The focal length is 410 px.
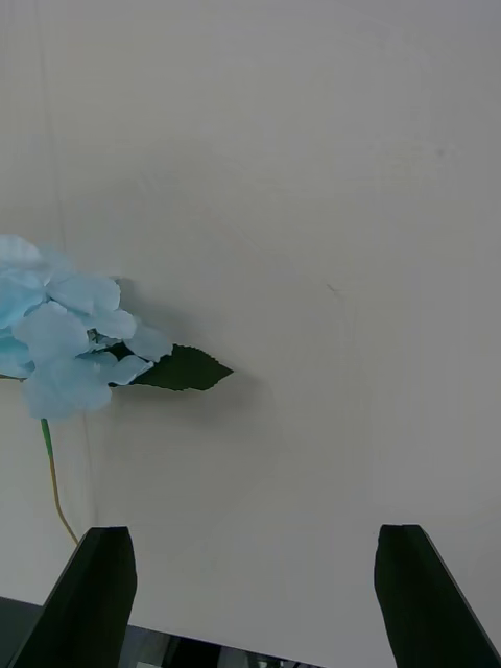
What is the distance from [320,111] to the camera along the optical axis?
0.26 metres

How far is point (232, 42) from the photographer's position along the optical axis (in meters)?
0.27

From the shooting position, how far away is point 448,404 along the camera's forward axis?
0.26 meters

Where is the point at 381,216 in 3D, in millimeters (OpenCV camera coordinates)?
(85, -74, 256)

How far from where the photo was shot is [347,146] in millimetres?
256

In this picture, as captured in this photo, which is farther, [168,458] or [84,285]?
[168,458]

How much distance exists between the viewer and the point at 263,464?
30.4 cm

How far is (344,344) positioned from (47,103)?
290 mm

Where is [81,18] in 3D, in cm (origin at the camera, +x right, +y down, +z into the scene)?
(-11.8, -23.0, 29.5)

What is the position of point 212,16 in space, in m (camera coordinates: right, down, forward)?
(-0.022, -0.211, 0.268)

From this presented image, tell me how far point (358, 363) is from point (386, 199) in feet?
0.35

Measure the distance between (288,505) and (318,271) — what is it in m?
0.17

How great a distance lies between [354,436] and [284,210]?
0.16m

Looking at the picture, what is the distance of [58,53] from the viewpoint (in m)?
0.30

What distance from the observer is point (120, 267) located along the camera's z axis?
31.5 cm

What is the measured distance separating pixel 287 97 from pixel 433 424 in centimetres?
23.1

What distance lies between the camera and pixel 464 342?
0.25 metres

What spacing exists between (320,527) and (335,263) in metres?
0.19

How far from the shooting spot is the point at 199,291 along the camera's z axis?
0.982 ft
